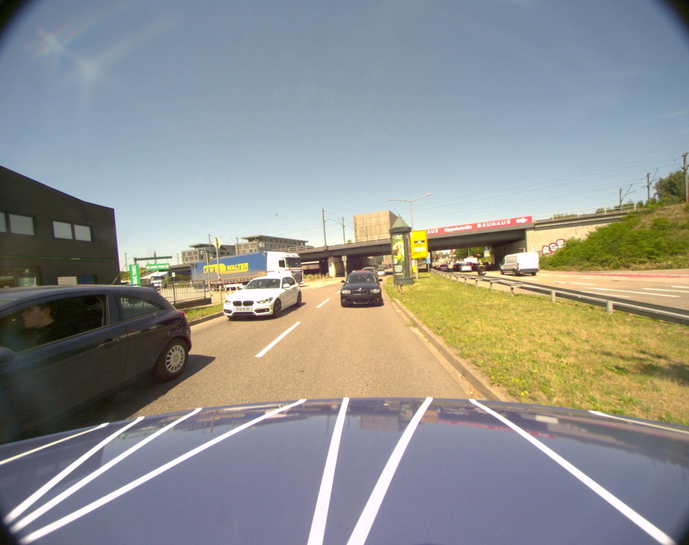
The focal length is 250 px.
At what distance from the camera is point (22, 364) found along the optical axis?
241 cm

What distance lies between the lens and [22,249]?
1337 centimetres

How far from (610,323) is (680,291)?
431 inches

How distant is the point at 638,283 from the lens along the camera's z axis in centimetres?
1555

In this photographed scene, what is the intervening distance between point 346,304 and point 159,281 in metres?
65.1

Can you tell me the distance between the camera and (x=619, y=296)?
10.8 metres

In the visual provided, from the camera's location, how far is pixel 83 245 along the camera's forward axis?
1653 centimetres

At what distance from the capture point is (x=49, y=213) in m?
14.8

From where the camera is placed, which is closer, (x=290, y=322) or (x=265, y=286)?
(x=290, y=322)

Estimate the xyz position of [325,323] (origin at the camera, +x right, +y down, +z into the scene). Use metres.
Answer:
(-0.61, 1.62, 7.82)

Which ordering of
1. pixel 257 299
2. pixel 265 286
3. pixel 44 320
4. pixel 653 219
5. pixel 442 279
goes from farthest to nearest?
pixel 653 219, pixel 442 279, pixel 265 286, pixel 257 299, pixel 44 320

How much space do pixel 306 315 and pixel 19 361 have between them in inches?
281

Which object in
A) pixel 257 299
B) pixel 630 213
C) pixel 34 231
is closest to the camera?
pixel 257 299

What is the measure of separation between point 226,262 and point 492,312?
28.5 meters

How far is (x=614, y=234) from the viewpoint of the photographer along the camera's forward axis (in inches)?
1088

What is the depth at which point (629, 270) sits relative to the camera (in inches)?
933

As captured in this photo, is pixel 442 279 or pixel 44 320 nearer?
pixel 44 320

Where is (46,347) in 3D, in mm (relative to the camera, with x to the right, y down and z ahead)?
(-3013, 756, 2505)

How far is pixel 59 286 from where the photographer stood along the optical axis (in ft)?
48.8

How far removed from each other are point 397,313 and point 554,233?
1507 inches

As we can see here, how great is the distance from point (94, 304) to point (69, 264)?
759 inches

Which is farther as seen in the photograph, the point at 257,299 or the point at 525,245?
the point at 525,245

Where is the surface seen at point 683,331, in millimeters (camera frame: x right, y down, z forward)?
(6580, 1146, 4699)
